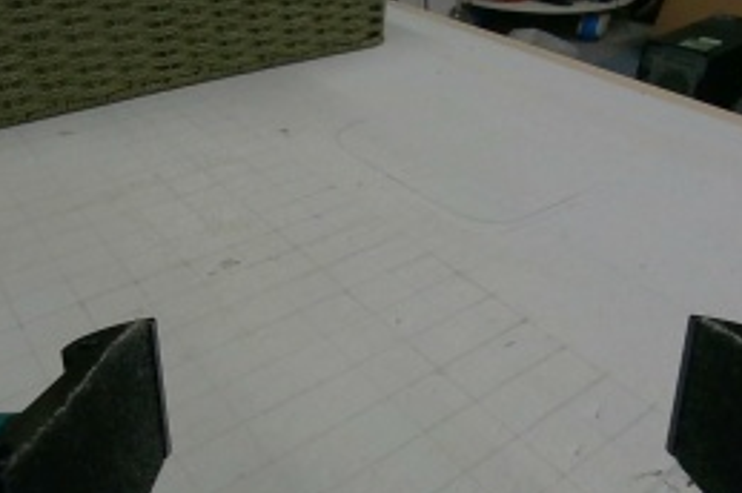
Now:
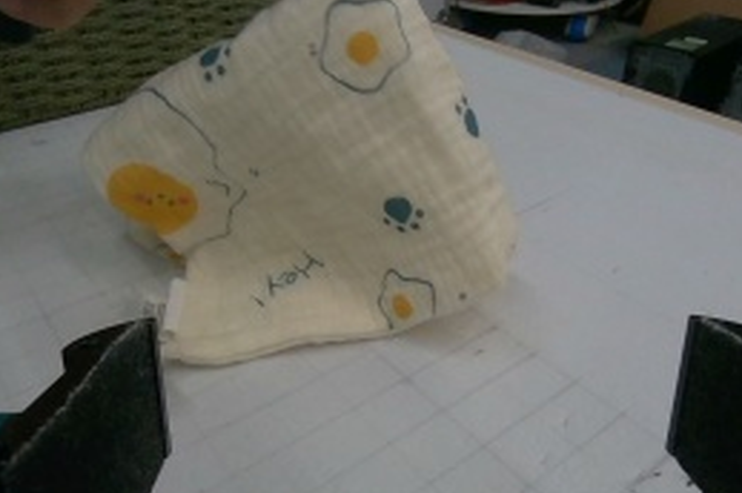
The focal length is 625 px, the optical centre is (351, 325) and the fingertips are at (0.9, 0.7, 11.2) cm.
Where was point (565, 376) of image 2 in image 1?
[596, 369]
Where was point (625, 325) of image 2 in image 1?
[654, 320]
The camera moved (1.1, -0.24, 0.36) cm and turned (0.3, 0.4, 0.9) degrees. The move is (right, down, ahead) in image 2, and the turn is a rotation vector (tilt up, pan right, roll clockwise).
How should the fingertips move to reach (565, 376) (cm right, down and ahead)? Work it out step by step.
Same point in image 1: (596, 369)
Lens distortion: small
Corrected for the turn = (596, 369) rotated by (-0.3, -0.4, -0.9) degrees = (592, 368)
Shift in x = 592 − 565 = 27 px
Pixels from centre = 592 − 351 = 241 px
Depth = (focal length × move right − pixels from centre × move ahead) / shift = (625 × 1.1 − 241 × 0.36) / 27 = (687.5 − 86.76) / 27 = 600.74 / 27 = 22.2 cm
Right of the camera = (x − centre x) × depth / focal length = (565 − 351) × 22.2 / 625 = 7.6 cm
Down from the camera = (y − centre y) × depth / focal length = (376 − 325) × 22.2 / 625 = 1.8 cm
Offset = (right, down, depth) − fingertips = (7.6, 1.8, 22.2) − (0.9, 0.7, 11.2) = (6.7, 1.1, 11.0) cm
Would closing now pinch that exact spot? no
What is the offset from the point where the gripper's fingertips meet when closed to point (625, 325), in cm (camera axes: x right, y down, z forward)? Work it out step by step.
Same point in image 1: (654, 320)
Lens distortion: small
Corrected for the turn = (654, 320) rotated by (-0.3, -0.4, -0.9) degrees = (649, 319)
Shift in x = 649 − 625 = 24 px
Pixels from centre = 649 − 351 = 298 px
Depth = (focal length × move right − pixels from centre × move ahead) / shift = (625 × 1.1 − 298 × 0.36) / 24 = (687.5 − 107.28) / 24 = 580.22 / 24 = 24.2 cm
Right of the camera = (x − centre x) × depth / focal length = (625 − 351) × 24.2 / 625 = 10.6 cm
Down from the camera = (y − centre y) × depth / focal length = (325 − 325) × 24.2 / 625 = 0.0 cm
Offset = (right, down, depth) − fingertips = (10.6, 0.0, 24.2) − (0.9, 0.7, 11.2) = (9.7, -0.7, 13.0) cm
Would closing now pinch that exact spot? no
